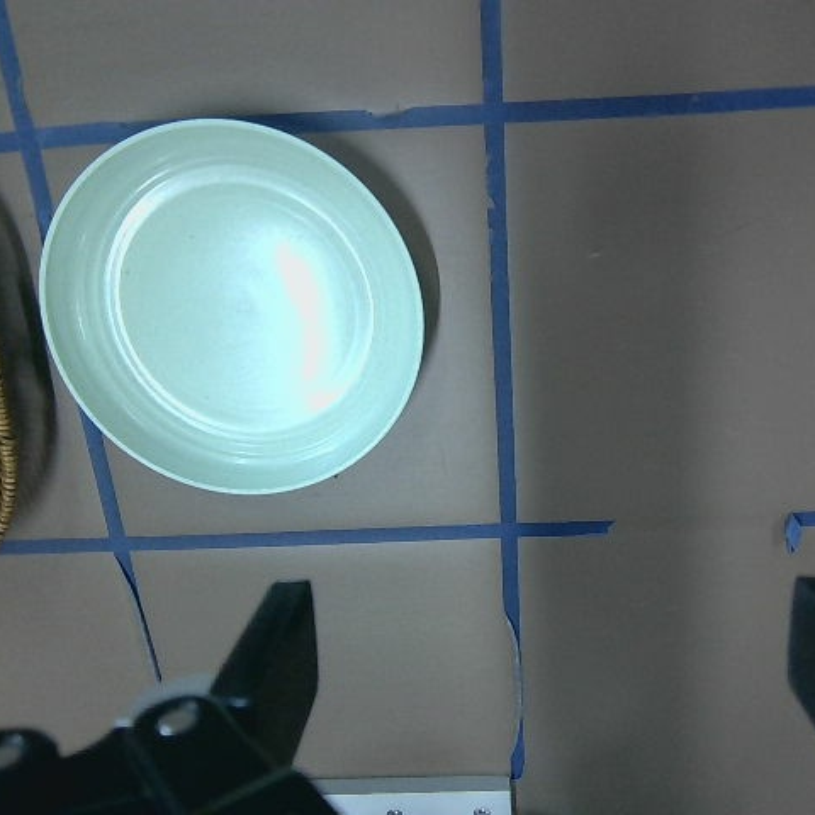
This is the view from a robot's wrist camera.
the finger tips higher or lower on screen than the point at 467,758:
Higher.
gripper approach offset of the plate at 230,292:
273 millimetres.
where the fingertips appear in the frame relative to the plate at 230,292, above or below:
Below.
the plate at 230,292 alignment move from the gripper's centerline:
Left by 157 millimetres / up by 43 millimetres.
